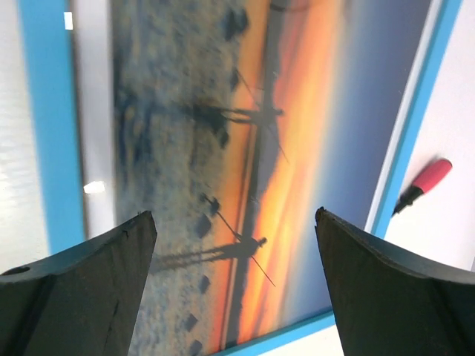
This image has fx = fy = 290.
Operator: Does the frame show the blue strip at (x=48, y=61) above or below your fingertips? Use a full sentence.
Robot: The blue strip at (x=48, y=61) appears above the fingertips in the frame.
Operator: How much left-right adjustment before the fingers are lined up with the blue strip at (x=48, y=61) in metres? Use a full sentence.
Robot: Lining my fingers up with the blue strip at (x=48, y=61) takes a sideways move of 0.102 m to the left.
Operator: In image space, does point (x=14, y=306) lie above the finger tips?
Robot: No.
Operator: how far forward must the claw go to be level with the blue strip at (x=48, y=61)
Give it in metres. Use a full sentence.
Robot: Only counting the approach direction, the blue strip at (x=48, y=61) is forward of the fingertip plane by 0.071 m.
